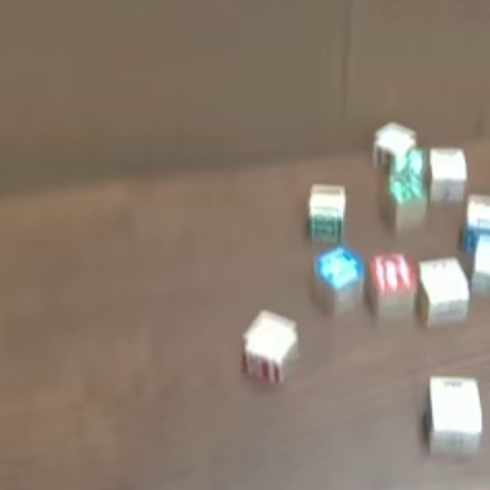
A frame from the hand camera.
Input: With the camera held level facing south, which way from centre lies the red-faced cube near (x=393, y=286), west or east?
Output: west
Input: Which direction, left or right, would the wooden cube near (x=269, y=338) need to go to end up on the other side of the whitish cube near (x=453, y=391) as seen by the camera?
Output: right
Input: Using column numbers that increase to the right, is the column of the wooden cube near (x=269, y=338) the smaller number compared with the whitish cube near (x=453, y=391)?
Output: yes
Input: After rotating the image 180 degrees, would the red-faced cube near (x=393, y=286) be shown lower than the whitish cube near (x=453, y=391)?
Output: yes
